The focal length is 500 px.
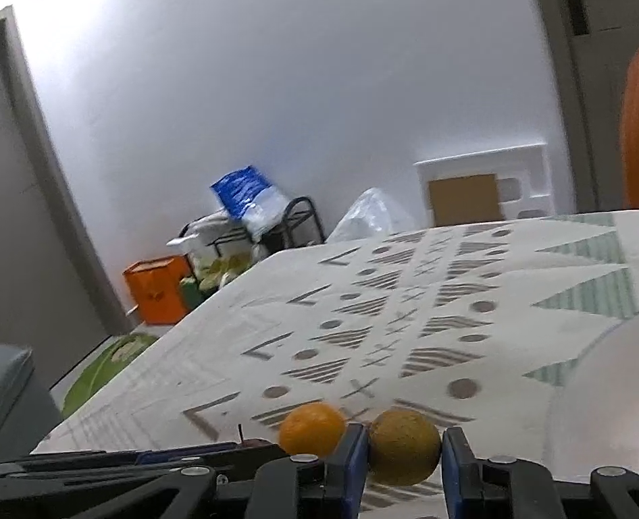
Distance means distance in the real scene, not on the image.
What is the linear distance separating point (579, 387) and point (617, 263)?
18.7 cm

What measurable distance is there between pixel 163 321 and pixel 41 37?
177.7cm

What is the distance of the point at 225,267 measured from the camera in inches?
86.93

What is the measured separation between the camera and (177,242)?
2121mm

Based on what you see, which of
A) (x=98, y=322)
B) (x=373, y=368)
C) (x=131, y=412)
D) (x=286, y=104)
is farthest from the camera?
(x=98, y=322)

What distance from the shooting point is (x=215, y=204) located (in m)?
2.285

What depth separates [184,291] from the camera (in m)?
2.378

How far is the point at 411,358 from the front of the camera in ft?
1.006

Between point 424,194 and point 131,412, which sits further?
point 424,194

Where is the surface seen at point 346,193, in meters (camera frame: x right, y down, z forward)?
(0.102, -0.256, 1.944)

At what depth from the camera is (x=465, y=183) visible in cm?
164.4

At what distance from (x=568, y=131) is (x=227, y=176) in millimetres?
1274

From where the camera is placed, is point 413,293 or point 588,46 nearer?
point 413,293

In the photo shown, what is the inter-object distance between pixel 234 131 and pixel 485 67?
105.0 centimetres

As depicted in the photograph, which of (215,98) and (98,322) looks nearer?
(215,98)

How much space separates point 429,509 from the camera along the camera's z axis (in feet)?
0.673

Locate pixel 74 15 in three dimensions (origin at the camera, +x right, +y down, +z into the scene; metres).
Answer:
(-1.335, -1.298, 2.212)

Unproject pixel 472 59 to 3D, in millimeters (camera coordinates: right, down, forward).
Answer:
(471, -666, 1506)

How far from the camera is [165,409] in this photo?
36.5 cm

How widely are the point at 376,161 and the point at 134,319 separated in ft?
5.768

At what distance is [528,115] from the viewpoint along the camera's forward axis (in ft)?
4.906

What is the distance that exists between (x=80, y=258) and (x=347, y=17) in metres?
1.908

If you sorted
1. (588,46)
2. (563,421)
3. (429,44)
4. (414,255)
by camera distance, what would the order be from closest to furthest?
(563,421) < (414,255) < (588,46) < (429,44)
